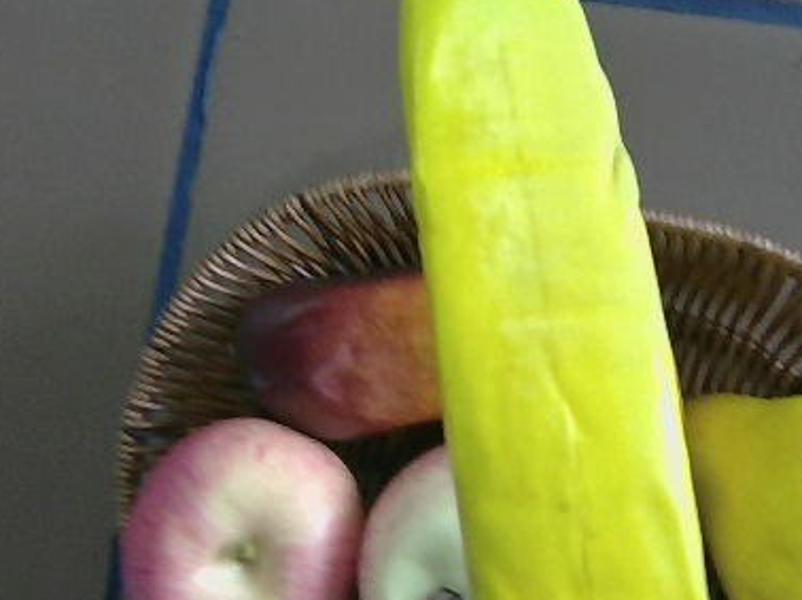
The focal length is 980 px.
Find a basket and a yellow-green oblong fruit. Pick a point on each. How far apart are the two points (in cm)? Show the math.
Basket: at (762, 323), depth ≈ 35.2 cm
Yellow-green oblong fruit: at (580, 524), depth ≈ 11.8 cm
Difference in the image plane ≈ 8.1 cm
Depth difference = 35.2 − 11.8 = 23.4 cm
Straight-line distance = √(difference in the image plane² + depth difference²) = √(8.1² + 23.4²) = 24.8 cm
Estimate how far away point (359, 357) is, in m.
0.34
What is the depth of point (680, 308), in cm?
36.2
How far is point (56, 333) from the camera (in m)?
0.43
